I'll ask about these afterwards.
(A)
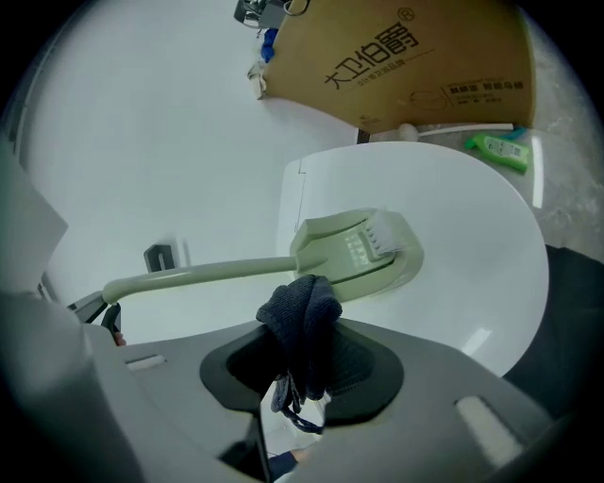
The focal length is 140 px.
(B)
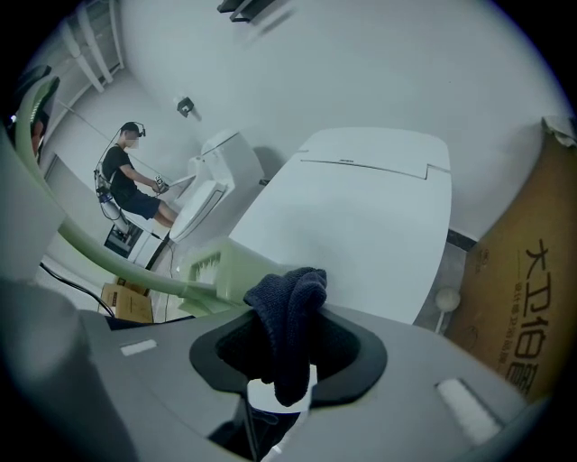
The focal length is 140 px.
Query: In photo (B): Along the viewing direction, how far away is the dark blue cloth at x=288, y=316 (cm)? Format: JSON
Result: {"value_cm": 8.3}
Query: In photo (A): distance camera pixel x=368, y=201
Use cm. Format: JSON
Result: {"value_cm": 20.2}
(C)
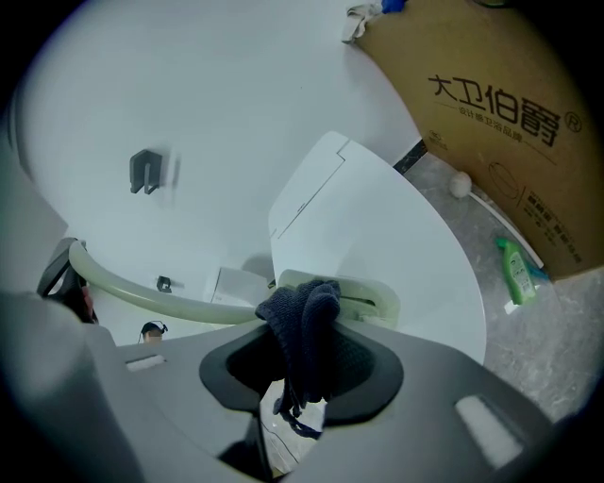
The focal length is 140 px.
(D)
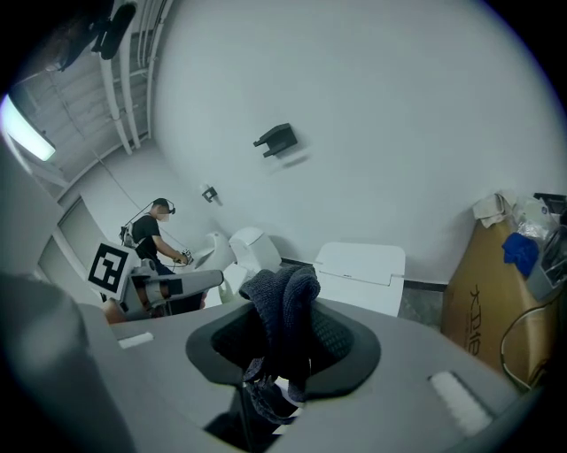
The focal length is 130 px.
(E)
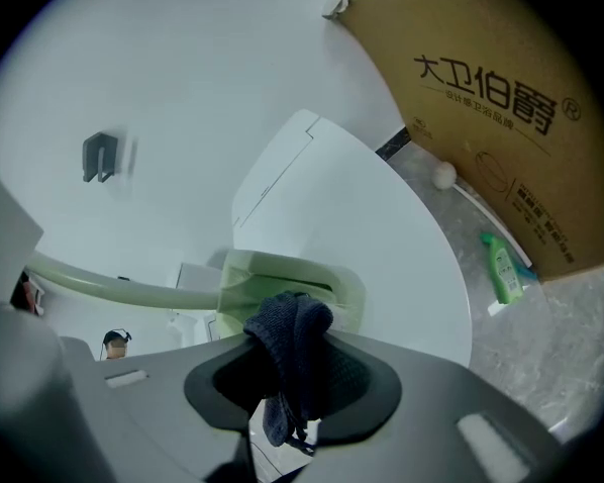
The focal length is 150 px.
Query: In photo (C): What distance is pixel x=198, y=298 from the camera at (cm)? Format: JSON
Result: {"value_cm": 146.7}
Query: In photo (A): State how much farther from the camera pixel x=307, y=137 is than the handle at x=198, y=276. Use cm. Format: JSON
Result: {"value_cm": 49.4}
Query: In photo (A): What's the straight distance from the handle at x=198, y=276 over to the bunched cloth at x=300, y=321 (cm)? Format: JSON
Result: {"value_cm": 8.5}
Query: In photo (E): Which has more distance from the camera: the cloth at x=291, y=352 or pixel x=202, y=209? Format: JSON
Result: {"value": "pixel x=202, y=209"}
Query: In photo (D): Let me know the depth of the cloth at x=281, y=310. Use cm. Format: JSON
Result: {"value_cm": 8.6}
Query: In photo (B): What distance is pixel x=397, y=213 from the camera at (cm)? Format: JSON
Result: {"value_cm": 16.9}
